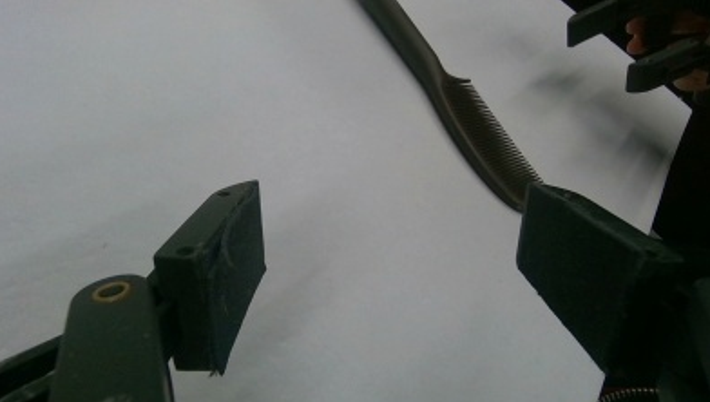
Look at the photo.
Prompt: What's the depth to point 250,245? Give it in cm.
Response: 9.1 cm

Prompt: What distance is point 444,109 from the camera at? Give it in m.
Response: 0.255 m

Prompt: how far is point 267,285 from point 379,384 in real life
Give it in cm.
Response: 5.8 cm

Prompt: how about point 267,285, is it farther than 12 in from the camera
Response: no

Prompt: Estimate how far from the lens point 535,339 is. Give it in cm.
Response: 19.2 cm

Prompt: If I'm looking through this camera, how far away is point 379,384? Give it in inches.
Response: 5.9 in

